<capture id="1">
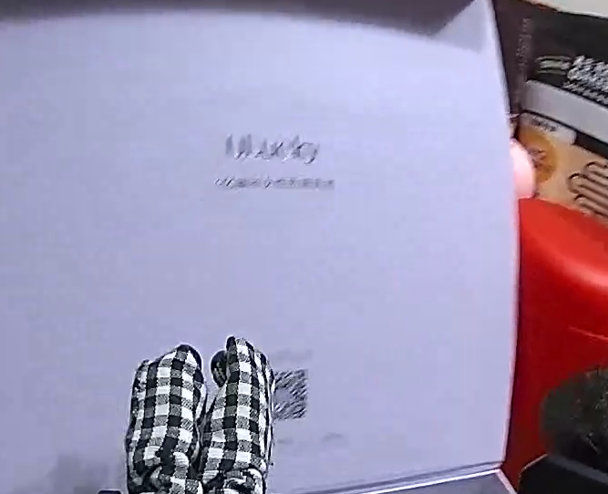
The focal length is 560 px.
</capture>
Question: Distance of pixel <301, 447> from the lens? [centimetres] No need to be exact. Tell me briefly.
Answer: In camera coordinates, pixel <301, 447> has a depth of 20cm.

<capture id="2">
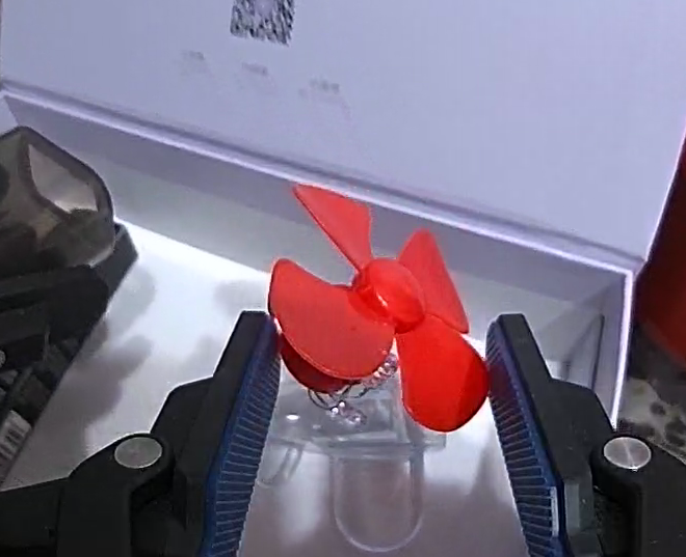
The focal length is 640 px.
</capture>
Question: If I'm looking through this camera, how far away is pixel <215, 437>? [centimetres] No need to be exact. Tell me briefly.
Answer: Along the camera's viewing axis, pixel <215, 437> is 9cm out.

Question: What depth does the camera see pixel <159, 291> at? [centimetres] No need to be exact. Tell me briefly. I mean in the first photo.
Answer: Seen from the camera, pixel <159, 291> lies at a depth of 19cm.

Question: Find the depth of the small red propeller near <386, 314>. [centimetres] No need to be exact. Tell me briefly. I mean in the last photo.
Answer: The distance from the camera to the small red propeller near <386, 314> is 12cm.

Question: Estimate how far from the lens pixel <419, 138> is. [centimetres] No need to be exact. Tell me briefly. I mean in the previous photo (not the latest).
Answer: Measured from the camera, pixel <419, 138> is 22cm away.

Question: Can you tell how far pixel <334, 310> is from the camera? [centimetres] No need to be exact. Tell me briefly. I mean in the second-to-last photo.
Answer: The estimated depth of pixel <334, 310> from the camera is 21cm.

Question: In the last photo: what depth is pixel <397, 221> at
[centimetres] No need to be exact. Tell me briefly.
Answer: The depth of pixel <397, 221> is 17cm.

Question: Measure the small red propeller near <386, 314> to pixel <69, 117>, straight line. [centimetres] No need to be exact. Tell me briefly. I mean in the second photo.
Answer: The distance separating the small red propeller near <386, 314> and pixel <69, 117> is roughly 14cm.

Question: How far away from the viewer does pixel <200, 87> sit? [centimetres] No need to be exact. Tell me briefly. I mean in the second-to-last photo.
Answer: Looking through the camera, pixel <200, 87> is about 19cm away.

